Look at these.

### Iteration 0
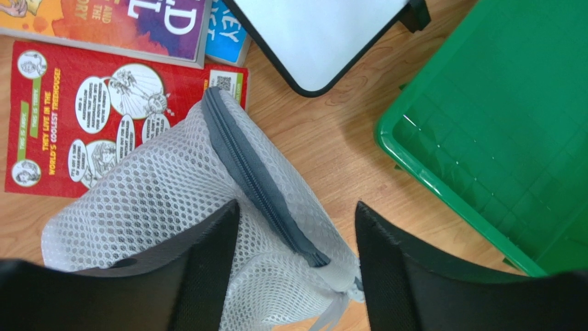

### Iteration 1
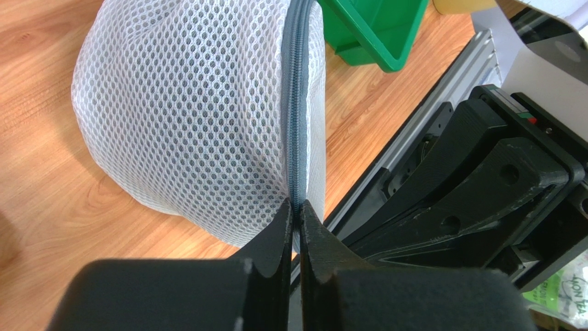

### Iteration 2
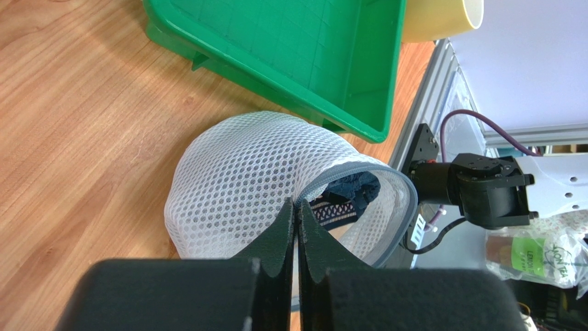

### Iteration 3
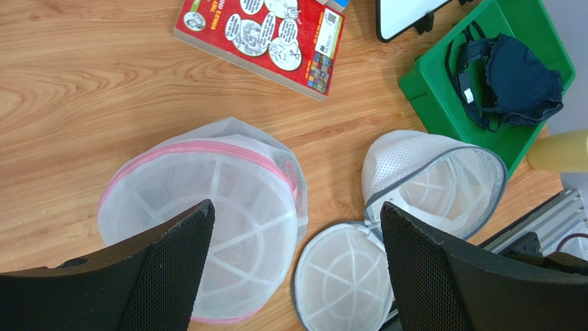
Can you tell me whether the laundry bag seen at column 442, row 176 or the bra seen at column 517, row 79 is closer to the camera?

laundry bag

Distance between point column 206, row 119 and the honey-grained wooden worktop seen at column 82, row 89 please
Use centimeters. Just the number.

12.3

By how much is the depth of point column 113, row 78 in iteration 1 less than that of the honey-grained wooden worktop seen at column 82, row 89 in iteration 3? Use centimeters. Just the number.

15.0

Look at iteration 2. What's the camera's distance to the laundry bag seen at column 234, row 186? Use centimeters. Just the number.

17.3

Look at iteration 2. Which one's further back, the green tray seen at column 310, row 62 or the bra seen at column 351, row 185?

green tray

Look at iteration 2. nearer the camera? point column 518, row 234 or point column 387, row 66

point column 387, row 66

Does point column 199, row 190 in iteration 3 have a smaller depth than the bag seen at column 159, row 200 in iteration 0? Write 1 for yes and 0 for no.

0

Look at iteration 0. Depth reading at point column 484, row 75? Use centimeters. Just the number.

28.7

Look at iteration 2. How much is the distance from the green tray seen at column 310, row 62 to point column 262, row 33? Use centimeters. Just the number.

6.6

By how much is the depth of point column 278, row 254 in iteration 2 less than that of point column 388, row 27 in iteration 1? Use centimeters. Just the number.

24.5

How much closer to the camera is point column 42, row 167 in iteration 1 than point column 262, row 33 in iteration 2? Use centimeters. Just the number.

9.8

